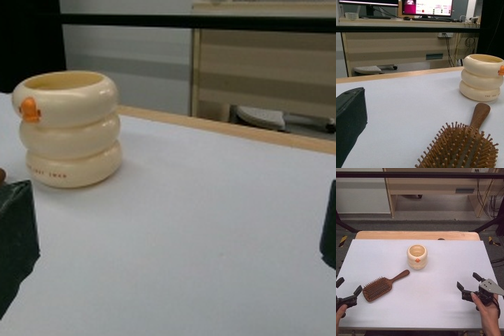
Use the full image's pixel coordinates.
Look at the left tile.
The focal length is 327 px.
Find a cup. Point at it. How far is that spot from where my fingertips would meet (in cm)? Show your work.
Where the fingertips would meet: at (176, 192), depth ~ 11.2 cm
Cup: at (66, 129), depth ~ 29.8 cm
Ahead = object depth - fingertip depth = 29.8 - 11.2 = 18.6 cm
Right of the fingertips ~ -8.5 cm
Down from the fingertips ~ -4.7 cm
Straight-line distance = sqrt(ahead**2 + right**2 + down**2) = sqrt(18.6**2 + (-8.5)**2 + (-4.7)**2) = 21.0 cm
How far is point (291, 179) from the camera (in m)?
0.334
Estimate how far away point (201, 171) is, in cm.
35.5
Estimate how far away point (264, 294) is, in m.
0.210
